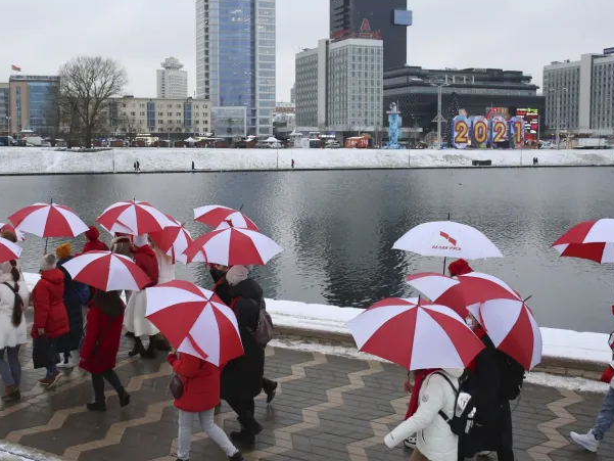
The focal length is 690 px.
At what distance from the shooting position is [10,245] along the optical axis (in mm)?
7463

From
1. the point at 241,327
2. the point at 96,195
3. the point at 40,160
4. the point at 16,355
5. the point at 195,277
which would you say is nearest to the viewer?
the point at 241,327

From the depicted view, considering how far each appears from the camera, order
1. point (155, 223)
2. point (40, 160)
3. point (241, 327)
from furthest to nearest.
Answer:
point (40, 160), point (155, 223), point (241, 327)

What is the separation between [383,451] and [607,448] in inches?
82.0

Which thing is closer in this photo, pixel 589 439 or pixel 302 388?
pixel 589 439

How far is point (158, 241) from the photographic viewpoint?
9.29 meters

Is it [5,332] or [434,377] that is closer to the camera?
[434,377]

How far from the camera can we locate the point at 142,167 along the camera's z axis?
2853 inches

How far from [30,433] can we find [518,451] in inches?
180

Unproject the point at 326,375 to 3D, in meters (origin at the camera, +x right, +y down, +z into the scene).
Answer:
(0.22, 1.74, 8.38)

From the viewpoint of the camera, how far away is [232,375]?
6.32 metres

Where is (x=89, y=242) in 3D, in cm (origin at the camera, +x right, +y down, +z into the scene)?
(-271, 16, 831)

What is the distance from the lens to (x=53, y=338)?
7519mm

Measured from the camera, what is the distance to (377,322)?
15.3ft

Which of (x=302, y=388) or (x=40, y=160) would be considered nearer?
(x=302, y=388)

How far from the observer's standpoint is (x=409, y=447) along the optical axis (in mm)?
6519

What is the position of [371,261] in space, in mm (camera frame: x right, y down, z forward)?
(1959, 944, 21711)

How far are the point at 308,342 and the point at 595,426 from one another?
395 cm

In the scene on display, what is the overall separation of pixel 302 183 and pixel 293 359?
1864 inches

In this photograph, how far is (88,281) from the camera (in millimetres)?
6377

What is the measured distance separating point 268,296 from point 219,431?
1131cm

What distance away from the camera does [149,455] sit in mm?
6081

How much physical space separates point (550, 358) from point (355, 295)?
8878 mm
